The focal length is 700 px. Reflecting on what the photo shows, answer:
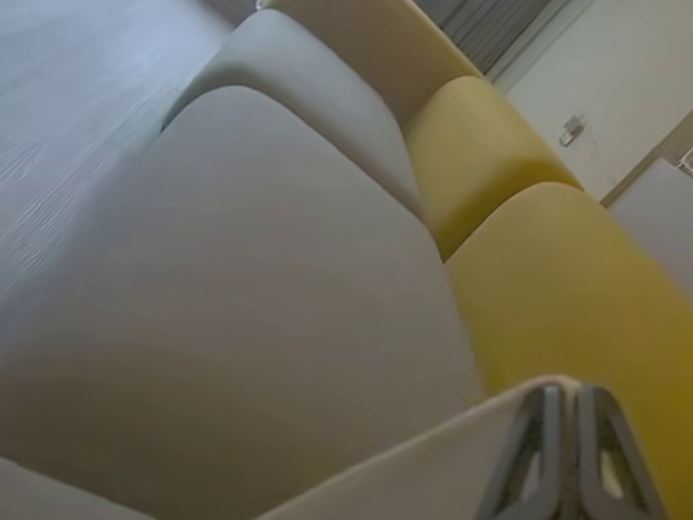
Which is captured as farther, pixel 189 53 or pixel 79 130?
pixel 189 53

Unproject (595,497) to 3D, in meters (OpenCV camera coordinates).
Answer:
(0.027, 0.027, 0.074)

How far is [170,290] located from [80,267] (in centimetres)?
9.1

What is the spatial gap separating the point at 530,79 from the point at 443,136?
892mm

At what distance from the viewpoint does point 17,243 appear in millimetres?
1266

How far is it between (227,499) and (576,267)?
769 millimetres

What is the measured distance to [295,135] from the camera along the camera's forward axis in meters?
1.374

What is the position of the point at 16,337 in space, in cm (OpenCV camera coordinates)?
(-26.6, 6.7, 67.6)

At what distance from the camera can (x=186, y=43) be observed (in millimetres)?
2721

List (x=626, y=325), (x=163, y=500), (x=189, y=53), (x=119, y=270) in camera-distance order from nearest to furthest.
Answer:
(x=163, y=500) < (x=119, y=270) < (x=626, y=325) < (x=189, y=53)

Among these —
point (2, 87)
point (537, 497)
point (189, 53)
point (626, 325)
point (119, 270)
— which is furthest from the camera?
point (189, 53)

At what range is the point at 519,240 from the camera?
140.3 centimetres

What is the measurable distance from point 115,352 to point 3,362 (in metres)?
0.088

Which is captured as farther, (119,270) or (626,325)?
(626,325)

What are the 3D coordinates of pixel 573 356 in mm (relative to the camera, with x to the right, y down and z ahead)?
(337, 147, 1018)

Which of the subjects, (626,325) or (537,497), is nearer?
(537,497)

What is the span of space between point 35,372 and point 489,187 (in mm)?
1216

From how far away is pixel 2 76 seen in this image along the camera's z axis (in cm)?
165.7

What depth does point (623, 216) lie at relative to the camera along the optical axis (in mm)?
1715

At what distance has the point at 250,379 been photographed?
0.688 m

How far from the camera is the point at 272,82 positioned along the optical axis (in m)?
1.652

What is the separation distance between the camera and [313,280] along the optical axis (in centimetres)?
93.5

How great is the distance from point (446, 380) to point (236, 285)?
33.6 centimetres
